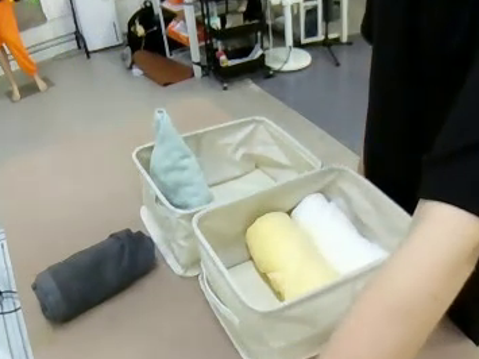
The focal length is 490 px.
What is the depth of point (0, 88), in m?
3.964
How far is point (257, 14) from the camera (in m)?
3.189
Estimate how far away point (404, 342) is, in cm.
38.8
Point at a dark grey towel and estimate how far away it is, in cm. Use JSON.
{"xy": [77, 284], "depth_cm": 75.1}
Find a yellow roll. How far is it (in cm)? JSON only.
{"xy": [290, 261], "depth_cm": 70.4}
